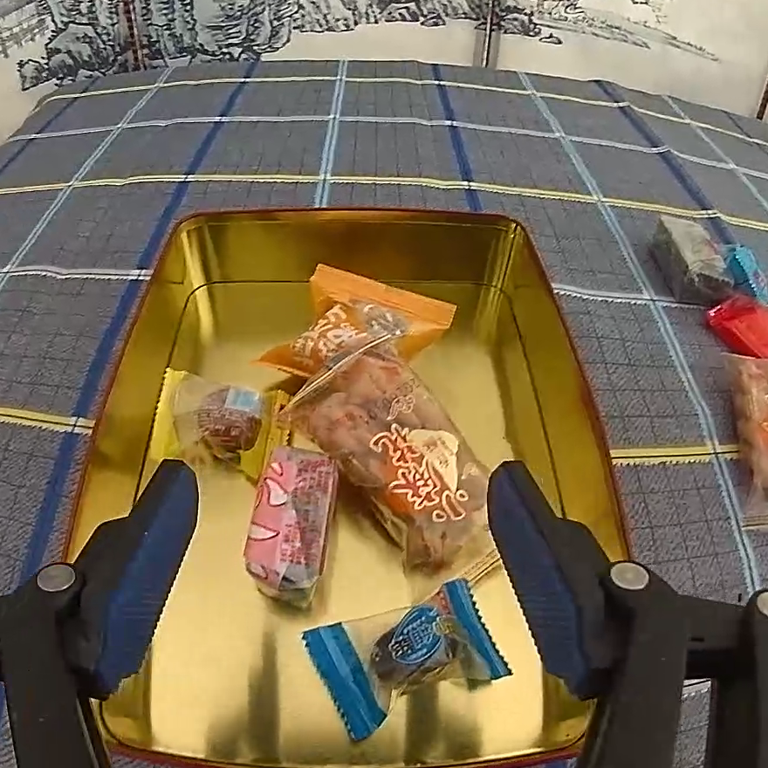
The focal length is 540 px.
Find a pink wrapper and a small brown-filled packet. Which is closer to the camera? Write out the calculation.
Pink wrapper: at (286, 539), depth ≈ 16.5 cm
Small brown-filled packet: at (766, 398), depth ≈ 21.1 cm
Depths: 16.5 < 21.1
Closer to the camera: pink wrapper
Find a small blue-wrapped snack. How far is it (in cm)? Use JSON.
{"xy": [379, 657], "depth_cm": 14.9}
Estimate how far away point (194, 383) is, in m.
0.223
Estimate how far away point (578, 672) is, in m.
0.061
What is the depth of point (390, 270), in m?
0.286
